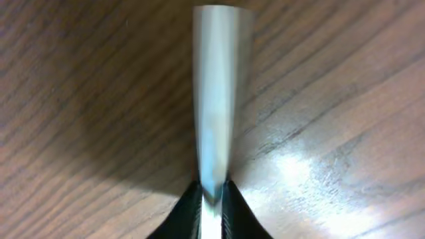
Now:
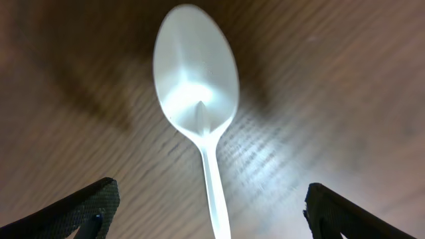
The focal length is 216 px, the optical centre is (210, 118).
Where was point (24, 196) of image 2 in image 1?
out of view
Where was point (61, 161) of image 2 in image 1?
out of view
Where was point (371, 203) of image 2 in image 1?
out of view
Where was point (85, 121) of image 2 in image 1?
out of view
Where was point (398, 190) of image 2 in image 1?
out of view
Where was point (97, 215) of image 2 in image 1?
on the gripper
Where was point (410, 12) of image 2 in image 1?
out of view
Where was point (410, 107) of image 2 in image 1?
out of view
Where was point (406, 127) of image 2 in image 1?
out of view
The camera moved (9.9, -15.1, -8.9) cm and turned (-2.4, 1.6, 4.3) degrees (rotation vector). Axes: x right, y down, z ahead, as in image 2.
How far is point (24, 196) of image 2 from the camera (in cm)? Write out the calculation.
In image 1: out of view, so can't triangulate
Depth by eye ≈ 12.8 cm
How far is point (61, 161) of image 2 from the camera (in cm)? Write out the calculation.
In image 1: out of view, so can't triangulate
Depth by eye ≈ 12.0 cm
